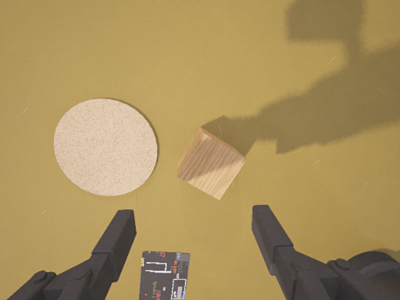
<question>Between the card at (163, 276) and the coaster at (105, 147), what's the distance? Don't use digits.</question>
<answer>Sixteen centimetres.</answer>
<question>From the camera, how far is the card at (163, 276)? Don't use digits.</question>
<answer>Twenty-four centimetres.</answer>
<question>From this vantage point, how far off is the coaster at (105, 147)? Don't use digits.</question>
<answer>Twenty centimetres.</answer>
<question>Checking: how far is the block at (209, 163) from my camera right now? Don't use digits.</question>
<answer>Seventeen centimetres.</answer>
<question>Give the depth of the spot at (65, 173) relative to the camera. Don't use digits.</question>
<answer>Twenty centimetres.</answer>
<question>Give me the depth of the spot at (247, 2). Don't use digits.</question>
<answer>Eighteen centimetres.</answer>
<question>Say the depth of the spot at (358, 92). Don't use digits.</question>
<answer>Twenty-one centimetres.</answer>
